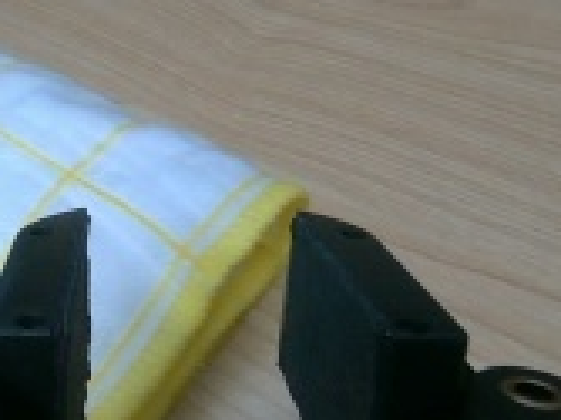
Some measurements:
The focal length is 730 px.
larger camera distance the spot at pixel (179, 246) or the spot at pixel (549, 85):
The spot at pixel (549, 85)
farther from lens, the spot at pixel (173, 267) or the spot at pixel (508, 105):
The spot at pixel (508, 105)
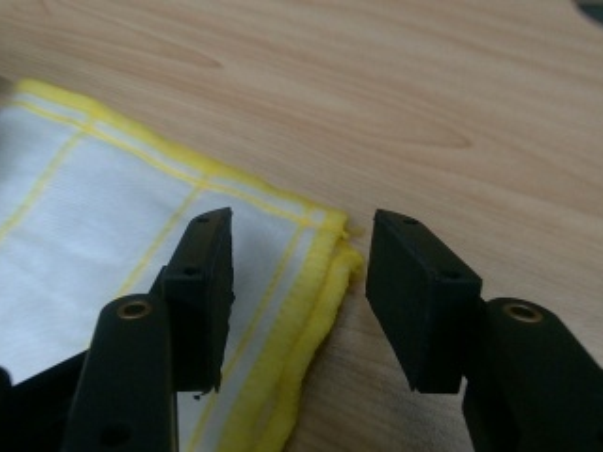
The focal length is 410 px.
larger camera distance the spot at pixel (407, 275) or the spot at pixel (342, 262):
The spot at pixel (342, 262)
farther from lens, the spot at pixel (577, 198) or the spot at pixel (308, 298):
The spot at pixel (577, 198)
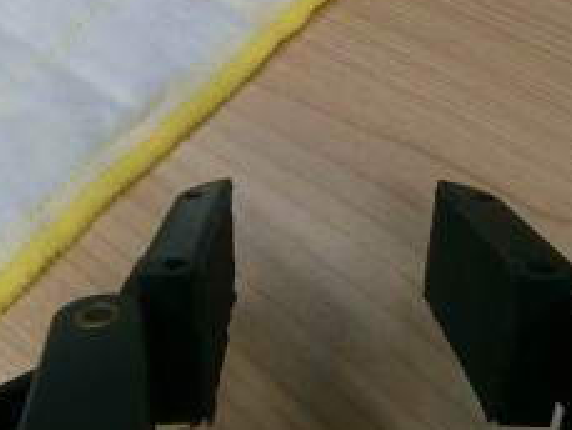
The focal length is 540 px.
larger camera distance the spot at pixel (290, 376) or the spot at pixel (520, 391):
The spot at pixel (290, 376)
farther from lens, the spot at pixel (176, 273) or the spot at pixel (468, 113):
The spot at pixel (468, 113)
